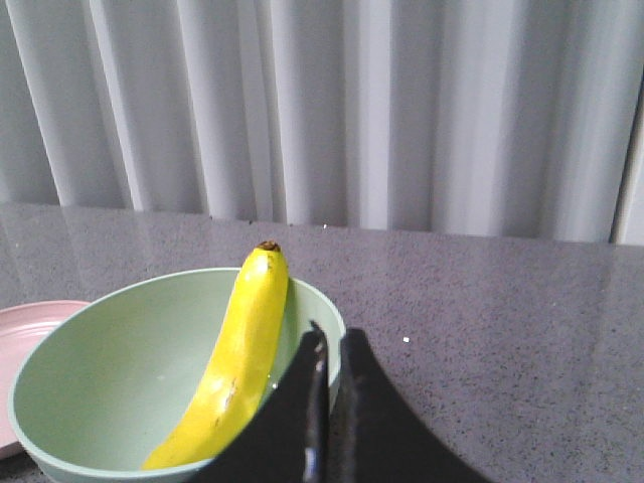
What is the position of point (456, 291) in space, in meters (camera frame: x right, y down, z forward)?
(0.142, 0.066, 0.539)

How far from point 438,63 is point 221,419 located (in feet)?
1.638

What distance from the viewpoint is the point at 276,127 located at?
714 millimetres

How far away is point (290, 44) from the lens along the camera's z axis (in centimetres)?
64.8

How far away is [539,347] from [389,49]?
385 millimetres

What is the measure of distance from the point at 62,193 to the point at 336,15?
1.832 feet

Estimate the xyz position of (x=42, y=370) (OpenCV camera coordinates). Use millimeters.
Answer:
(-179, 88, 314)

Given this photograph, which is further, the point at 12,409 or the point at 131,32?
the point at 131,32

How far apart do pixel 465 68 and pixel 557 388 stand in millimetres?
394

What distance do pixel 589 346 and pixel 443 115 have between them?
0.338 metres

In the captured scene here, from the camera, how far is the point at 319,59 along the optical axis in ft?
2.149

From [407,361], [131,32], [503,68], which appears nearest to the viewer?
[407,361]

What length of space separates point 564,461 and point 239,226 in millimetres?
527

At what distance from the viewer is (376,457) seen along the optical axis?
0.067m

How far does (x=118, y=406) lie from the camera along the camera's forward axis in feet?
1.157

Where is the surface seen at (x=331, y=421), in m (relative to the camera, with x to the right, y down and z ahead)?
(0.002, 0.052, 0.136)

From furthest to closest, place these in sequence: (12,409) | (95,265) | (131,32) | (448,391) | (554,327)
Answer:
(131,32) → (95,265) → (554,327) → (448,391) → (12,409)

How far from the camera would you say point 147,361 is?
38.3 centimetres

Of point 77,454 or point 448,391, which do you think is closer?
point 77,454

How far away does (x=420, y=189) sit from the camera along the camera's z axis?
2.281 feet

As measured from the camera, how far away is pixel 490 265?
1.938 ft

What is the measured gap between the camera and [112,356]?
365 mm

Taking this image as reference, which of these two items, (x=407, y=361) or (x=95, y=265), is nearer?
(x=407, y=361)
